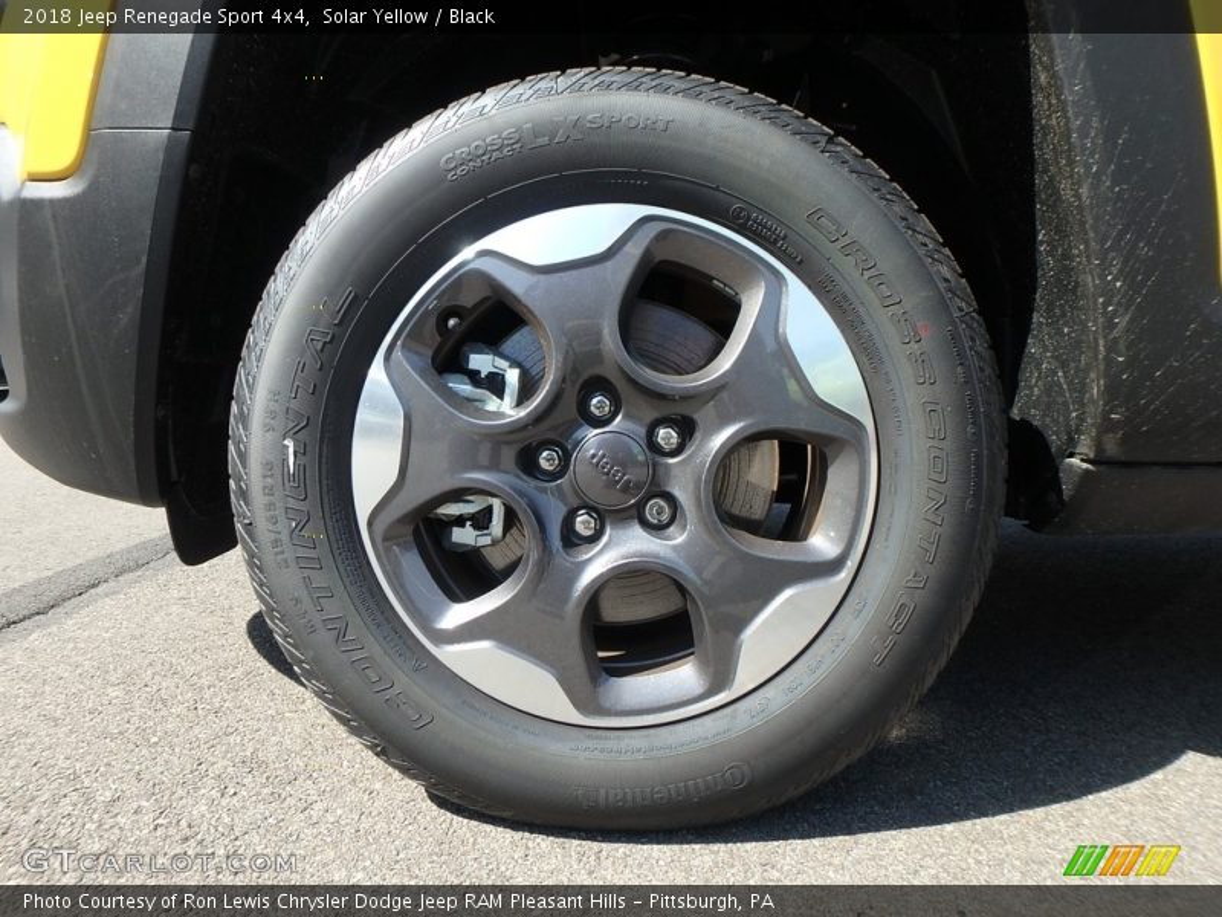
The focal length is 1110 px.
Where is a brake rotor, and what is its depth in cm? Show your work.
Pixel: (730, 485)
Edge pixels: (645, 619), (663, 307)
Size in pixels = √((663 − 645)² + (619 − 307)²) = 313 px
True size ≈ 29.4 cm
Distance = focal length × true size ÷ size in pixels = 1110 × 29.4 ÷ 313 = 104.3 cm
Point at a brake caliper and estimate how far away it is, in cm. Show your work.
Pixel: (497, 399)
Edge pixels: (469, 549), (489, 347)
Size in pixels = √((489 − 469)² + (549 − 347)²) = 203 px
True size ≈ 18.7 cm
Distance = focal length × true size ÷ size in pixels = 1110 × 18.7 ÷ 203 = 102.3 cm
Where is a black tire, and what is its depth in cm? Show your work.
Pixel: (707, 185)
Edge pixels: (237, 399), (1001, 479)
Size in pixels = √((1001 − 237)² + (479 − 399)²) = 768 px
True size ≈ 68.4 cm
Distance = focal length × true size ÷ size in pixels = 1110 × 68.4 ÷ 768 = 98.9 cm
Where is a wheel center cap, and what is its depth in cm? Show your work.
Pixel: (611, 469)
Edge pixels: (578, 450), (643, 491)
Size in pixels = √((643 − 578)² + (491 − 450)²) = 77 px
True size ≈ 6.9 cm
Distance = focal length × true size ÷ size in pixels = 1110 × 6.9 ÷ 77 = 99.5 cm
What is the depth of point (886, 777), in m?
1.085
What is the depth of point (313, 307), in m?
0.993
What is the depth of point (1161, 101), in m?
0.940
